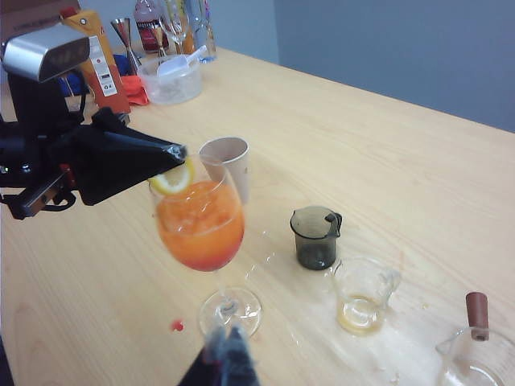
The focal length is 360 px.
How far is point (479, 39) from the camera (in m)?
1.395
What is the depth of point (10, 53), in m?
0.243
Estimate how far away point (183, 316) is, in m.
0.431
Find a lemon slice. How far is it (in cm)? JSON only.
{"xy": [170, 182], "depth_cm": 31.3}
